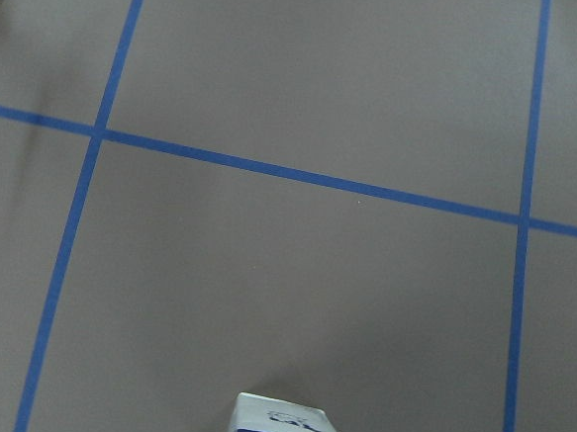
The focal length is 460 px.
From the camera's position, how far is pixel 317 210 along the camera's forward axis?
41.6 cm

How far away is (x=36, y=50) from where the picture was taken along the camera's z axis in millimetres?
414

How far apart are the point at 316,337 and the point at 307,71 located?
245 millimetres

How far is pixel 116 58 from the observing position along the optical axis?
42.1cm

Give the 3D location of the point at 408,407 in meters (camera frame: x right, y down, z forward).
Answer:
(0.103, 0.165, 0.396)

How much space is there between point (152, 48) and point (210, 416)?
33.1cm

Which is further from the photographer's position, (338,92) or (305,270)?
(338,92)

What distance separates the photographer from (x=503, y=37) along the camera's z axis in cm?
46.5

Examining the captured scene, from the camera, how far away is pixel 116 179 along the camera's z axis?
403 mm

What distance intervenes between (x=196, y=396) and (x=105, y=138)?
0.237 metres

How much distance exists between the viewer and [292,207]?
414 millimetres

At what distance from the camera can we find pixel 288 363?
0.391 metres

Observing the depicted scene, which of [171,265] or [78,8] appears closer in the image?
[171,265]

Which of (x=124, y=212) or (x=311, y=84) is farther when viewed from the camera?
(x=311, y=84)

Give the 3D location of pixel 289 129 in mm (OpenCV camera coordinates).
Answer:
(1, -81, 426)

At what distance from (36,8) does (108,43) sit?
75 millimetres

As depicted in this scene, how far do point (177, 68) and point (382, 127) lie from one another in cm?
19.8

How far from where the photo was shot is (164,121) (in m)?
0.416

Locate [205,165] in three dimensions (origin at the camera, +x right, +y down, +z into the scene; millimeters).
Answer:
(-75, -45, 413)

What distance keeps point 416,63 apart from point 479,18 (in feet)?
0.282

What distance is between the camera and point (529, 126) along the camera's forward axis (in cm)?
45.2
